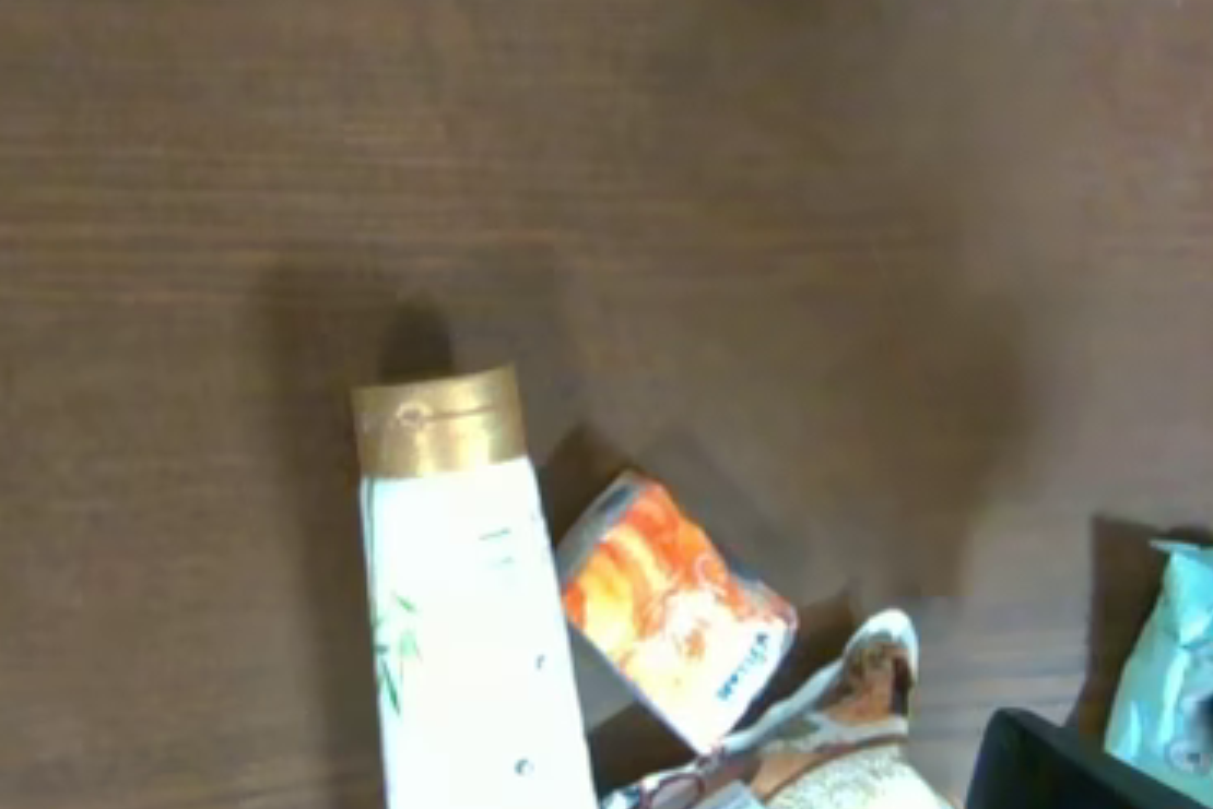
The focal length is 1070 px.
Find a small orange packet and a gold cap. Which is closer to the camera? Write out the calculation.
Small orange packet: at (686, 623), depth ≈ 32.4 cm
Gold cap: at (437, 427), depth ≈ 28.8 cm
Depths: 28.8 < 32.4
Closer: gold cap
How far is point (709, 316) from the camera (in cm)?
35.5
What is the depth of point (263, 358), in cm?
32.2
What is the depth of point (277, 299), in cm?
32.2
